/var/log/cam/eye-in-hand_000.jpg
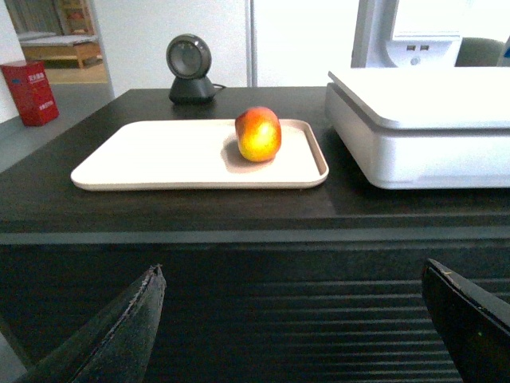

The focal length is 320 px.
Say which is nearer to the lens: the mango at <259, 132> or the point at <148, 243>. point at <148, 243>
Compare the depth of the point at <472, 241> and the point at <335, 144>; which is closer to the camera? point at <472, 241>
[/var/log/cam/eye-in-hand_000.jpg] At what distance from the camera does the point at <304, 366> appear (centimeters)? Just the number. 41.1
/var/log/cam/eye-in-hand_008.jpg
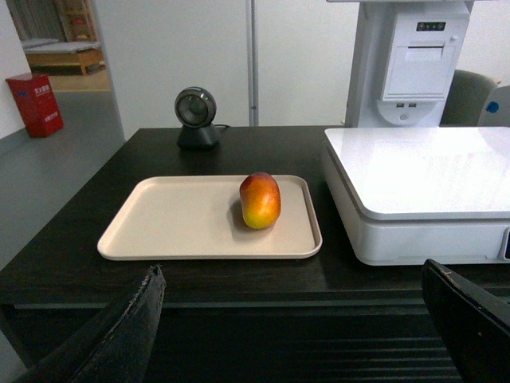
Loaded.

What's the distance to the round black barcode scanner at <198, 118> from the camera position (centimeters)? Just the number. 71.4
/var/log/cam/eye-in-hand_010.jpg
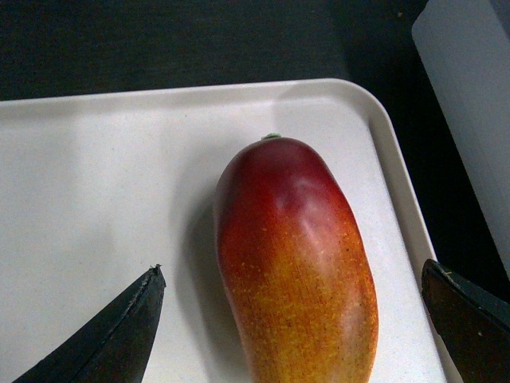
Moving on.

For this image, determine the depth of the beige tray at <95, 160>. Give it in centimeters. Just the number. 17.0
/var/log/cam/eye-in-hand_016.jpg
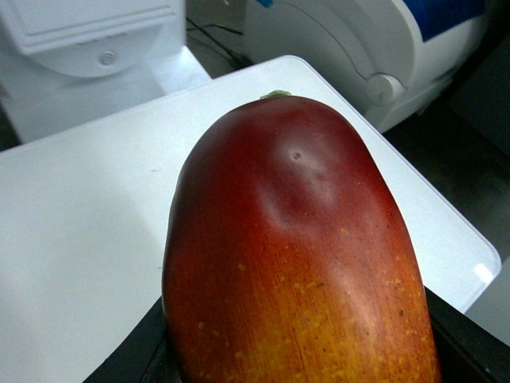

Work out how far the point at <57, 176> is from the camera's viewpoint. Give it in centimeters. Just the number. 24.2
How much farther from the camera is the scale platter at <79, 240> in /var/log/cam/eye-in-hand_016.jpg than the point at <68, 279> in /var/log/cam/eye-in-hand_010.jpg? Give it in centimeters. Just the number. 7.2
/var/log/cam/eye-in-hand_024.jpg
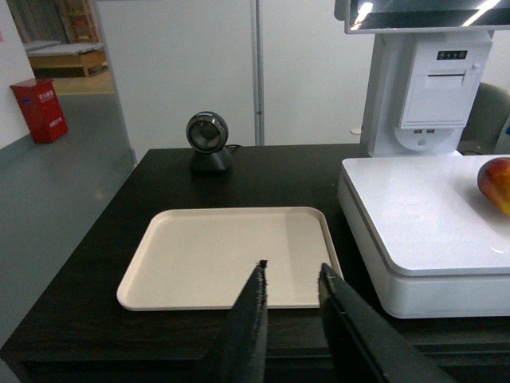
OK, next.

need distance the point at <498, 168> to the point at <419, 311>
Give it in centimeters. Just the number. 22.1
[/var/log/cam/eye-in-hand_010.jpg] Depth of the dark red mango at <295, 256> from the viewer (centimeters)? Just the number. 10.8
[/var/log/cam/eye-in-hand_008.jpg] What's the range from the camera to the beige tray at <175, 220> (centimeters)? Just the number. 49.0
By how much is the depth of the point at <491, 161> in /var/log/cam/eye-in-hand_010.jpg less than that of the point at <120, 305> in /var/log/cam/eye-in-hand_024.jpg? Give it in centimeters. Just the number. 26.2
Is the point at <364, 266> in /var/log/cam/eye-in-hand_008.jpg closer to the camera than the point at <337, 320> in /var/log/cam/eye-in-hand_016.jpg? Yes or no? No
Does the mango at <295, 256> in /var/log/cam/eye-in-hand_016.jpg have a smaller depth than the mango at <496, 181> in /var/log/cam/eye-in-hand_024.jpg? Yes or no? Yes
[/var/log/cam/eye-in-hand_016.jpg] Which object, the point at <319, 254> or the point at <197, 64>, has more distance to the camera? point at <197, 64>
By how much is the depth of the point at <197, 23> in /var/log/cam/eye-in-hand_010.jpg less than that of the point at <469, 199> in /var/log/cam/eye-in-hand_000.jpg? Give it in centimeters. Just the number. 12.6
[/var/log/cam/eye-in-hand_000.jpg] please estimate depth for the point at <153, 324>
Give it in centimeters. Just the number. 9.1
